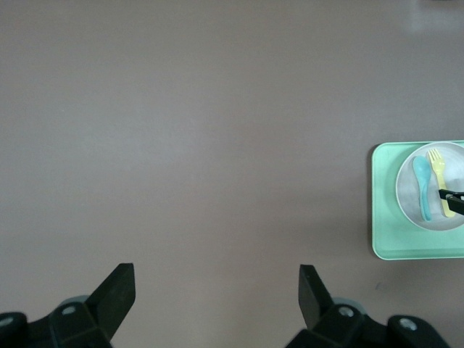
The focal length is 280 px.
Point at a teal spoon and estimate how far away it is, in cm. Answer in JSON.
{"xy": [423, 170], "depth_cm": 61.7}
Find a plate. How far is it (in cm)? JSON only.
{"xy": [452, 151], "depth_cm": 61.5}
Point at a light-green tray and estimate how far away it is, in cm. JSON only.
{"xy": [399, 239], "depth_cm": 63.8}
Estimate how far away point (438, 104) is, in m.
0.627
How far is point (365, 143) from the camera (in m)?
0.631
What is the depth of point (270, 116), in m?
0.628
